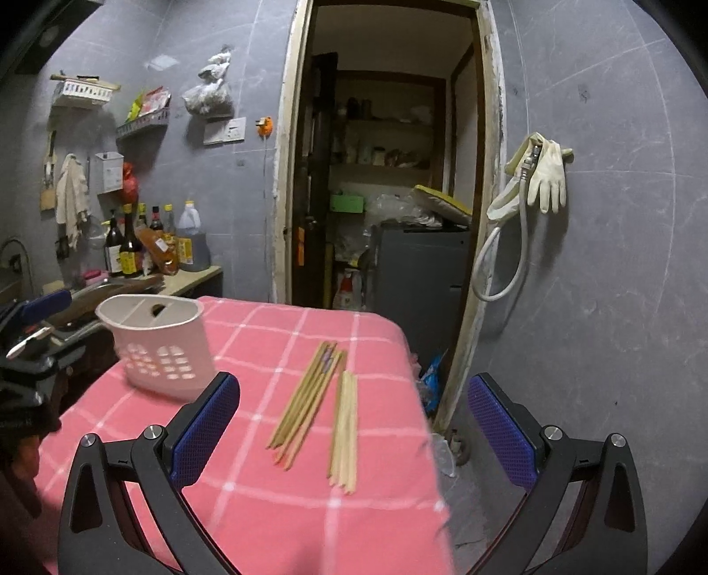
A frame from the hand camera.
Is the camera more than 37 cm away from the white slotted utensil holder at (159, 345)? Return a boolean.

False

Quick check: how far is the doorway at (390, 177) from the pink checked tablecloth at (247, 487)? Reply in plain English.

From the doorway at (390, 177) to the pink checked tablecloth at (247, 487) it is 216.9 cm.

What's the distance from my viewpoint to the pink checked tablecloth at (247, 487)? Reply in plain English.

The pink checked tablecloth at (247, 487) appears at a camera distance of 20.6 cm.

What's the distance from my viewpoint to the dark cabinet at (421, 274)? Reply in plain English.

The estimated depth of the dark cabinet at (421, 274) from the camera is 127.3 cm.

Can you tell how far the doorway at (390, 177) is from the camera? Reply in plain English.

The z-distance from the camera to the doorway at (390, 177) is 201.2 cm.

